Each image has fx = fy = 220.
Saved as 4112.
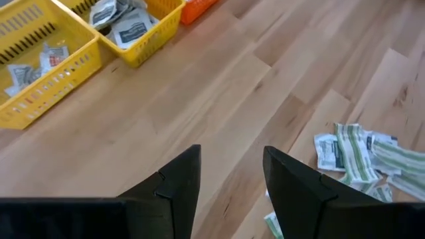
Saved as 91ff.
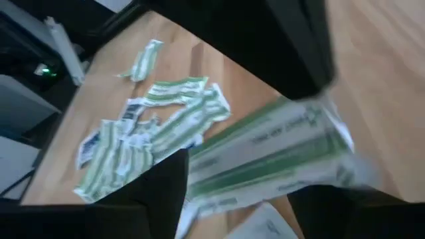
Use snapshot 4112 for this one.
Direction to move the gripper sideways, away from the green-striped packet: left.
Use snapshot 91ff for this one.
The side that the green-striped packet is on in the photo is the left.
